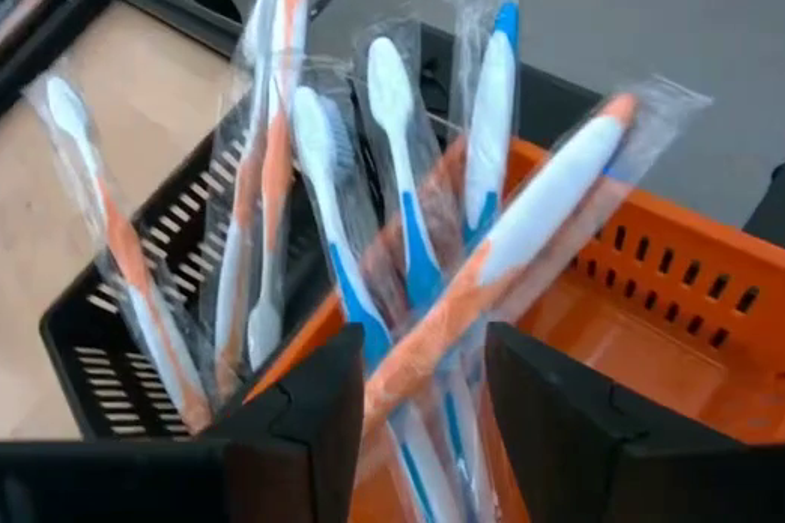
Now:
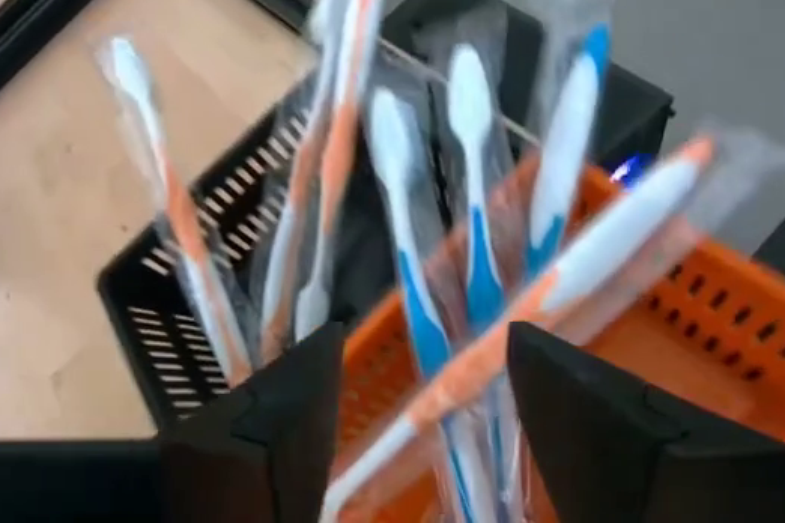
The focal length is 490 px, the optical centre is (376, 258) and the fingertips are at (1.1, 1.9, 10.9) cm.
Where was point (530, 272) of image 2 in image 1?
[464, 249]
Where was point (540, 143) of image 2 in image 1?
[464, 125]
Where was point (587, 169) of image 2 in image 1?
[514, 140]
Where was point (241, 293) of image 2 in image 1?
[191, 321]
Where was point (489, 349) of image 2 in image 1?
[430, 333]
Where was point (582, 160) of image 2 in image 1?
[508, 132]
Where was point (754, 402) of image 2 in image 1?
[725, 369]
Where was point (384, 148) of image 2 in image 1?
[306, 141]
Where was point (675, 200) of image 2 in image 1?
[603, 155]
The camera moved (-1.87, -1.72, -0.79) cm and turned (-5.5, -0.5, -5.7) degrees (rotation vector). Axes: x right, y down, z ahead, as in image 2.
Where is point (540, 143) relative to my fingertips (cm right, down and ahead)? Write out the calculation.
In image 1: (464, 125)
Lens distortion: small
With the camera's turn undone = (464, 125) rotated by (5.5, 0.5, 5.7) degrees = (487, 83)
Shift in y = 83 - 143 = -60 px
Pixels from centre = 83 - 258 = -175 px
Depth = (focal length * move down - pixels from centre * move ahead) / shift = (490 * (-1.72) - (-175) * (-0.79)) / (-60) = (-842.8 - 138.25) / (-60) = -981.05 / (-60) = 16.4 cm
Right of the camera = (x - centre x) * depth / focal length = (540 - 376) * 16.4 / 490 = 5.5 cm
Down from the camera = (y - centre y) * depth / focal length = (143 - 258) * 16.4 / 490 = -3.8 cm
Offset = (right, down, depth) - fingertips = (5.5, -3.8, 16.4) - (1.1, 1.9, 10.9) = (4.4, -5.7, 5.5) cm
Between the fingers? no
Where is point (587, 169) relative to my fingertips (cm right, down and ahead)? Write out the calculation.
In image 1: (514, 140)
Lens distortion: small
With the camera's turn undone = (514, 140) rotated by (5.5, 0.5, 5.7) degrees = (536, 104)
Shift in y = 104 - 169 = -65 px
Pixels from centre = 104 - 258 = -154 px
Depth = (focal length * move down - pixels from centre * move ahead) / shift = (490 * (-1.72) - (-154) * (-0.79)) / (-65) = (-842.8 - 121.66) / (-65) = -964.46 / (-65) = 14.8 cm
Right of the camera = (x - centre x) * depth / focal length = (587 - 376) * 14.8 / 490 = 6.4 cm
Down from the camera = (y - centre y) * depth / focal length = (169 - 258) * 14.8 / 490 = -2.7 cm
Offset = (right, down, depth) - fingertips = (6.4, -2.7, 14.8) - (1.1, 1.9, 10.9) = (5.3, -4.6, 3.9) cm
Between the fingers? no
